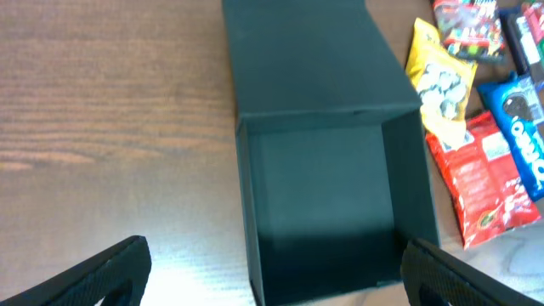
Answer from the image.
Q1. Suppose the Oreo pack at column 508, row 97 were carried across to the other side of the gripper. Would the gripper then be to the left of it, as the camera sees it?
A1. no

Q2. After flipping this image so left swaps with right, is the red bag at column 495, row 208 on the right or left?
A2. left

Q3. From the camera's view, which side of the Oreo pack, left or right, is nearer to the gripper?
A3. left

